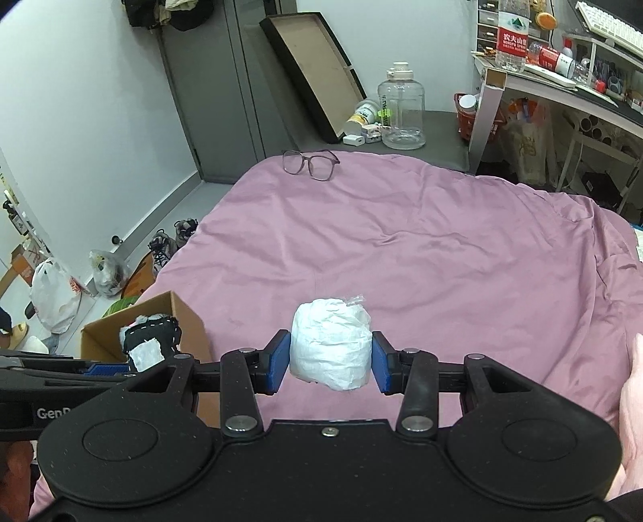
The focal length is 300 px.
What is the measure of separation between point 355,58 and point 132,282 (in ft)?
4.205

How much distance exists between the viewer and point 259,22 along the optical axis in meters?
0.576

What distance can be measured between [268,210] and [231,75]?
3.236 ft

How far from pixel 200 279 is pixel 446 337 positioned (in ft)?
1.200

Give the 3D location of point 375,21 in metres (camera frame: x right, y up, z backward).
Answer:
(0.154, 0.824, -0.756)

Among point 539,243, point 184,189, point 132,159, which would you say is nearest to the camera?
point 539,243

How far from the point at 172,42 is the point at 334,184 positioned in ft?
4.252

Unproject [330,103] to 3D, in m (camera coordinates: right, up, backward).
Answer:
(0.002, 0.465, -0.776)

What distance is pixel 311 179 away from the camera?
23.15 inches

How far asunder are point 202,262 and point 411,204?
1.209 feet

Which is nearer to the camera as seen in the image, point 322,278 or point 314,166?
point 322,278

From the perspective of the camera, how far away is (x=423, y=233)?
0.453 m

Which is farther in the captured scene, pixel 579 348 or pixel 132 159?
pixel 132 159

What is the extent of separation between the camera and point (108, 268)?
1.017 m

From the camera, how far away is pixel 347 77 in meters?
0.902

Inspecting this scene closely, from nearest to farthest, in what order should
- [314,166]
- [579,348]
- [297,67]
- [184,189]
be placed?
[579,348], [314,166], [297,67], [184,189]

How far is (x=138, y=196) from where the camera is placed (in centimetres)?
126.1

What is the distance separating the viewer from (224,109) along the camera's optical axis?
48.87 inches

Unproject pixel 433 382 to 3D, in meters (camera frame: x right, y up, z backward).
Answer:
(0.028, -0.032, -0.075)

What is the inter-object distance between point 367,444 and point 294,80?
2.717 ft

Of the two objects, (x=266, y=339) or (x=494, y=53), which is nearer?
(x=266, y=339)

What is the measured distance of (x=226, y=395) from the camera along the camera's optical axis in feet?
0.220

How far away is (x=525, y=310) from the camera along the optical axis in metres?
0.330
